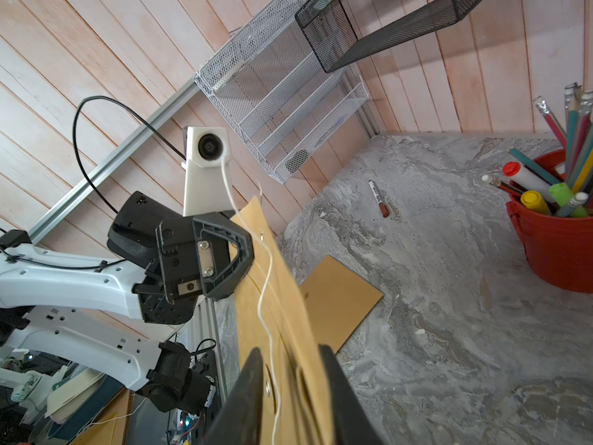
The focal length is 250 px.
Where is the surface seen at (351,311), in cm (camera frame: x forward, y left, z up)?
(43.8, -9.5, -14.5)

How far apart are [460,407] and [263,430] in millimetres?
303

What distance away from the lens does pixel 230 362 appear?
0.55 m

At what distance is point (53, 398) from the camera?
0.66 meters

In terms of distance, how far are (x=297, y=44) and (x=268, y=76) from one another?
0.10 meters

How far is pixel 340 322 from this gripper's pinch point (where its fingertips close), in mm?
367

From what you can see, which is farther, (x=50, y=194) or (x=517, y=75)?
(x=50, y=194)

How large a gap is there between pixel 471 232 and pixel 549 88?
261 mm

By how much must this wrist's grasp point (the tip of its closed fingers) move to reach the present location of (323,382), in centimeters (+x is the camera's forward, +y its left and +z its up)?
(-2.1, -0.9, 0.5)

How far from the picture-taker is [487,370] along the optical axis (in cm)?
28.6

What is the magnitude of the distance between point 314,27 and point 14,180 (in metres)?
0.74

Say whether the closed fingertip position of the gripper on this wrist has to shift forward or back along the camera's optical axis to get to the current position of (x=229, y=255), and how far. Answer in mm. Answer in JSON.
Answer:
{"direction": "forward", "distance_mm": 111}

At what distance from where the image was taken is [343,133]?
0.78 meters

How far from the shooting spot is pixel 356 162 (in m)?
0.76

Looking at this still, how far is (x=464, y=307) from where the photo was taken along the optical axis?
340 mm

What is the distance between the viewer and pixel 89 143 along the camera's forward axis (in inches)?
22.18

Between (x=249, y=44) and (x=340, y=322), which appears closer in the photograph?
(x=340, y=322)

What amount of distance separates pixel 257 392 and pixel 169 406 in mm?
492

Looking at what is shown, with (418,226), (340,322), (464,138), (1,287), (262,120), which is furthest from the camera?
(262,120)

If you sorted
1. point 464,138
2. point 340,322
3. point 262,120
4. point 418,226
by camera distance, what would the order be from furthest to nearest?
point 262,120, point 464,138, point 418,226, point 340,322

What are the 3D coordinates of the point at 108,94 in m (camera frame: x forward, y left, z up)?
(0.553, 0.429, 0.273)

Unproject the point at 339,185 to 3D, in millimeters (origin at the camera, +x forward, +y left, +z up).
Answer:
(737, -126, 103)

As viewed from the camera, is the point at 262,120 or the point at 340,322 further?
the point at 262,120

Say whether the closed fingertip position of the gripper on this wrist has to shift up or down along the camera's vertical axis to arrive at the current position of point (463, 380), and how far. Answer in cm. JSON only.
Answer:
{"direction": "down", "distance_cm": 12.1}

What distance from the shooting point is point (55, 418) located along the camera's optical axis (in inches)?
25.39

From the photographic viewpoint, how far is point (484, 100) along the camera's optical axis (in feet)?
1.67

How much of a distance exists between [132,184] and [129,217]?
454 millimetres
